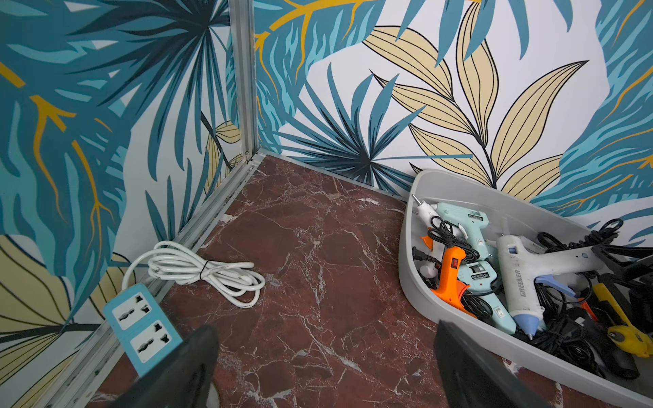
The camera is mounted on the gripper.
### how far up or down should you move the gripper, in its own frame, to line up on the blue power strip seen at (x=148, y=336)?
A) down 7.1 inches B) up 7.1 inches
A

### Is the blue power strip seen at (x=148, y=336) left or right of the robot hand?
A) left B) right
A

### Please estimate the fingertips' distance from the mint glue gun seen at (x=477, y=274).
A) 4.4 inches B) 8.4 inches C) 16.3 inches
C

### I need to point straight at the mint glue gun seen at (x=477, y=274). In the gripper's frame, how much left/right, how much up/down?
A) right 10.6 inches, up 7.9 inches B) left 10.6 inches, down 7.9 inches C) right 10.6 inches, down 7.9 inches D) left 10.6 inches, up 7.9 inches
C

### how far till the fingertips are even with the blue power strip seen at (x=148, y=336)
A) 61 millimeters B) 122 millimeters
B

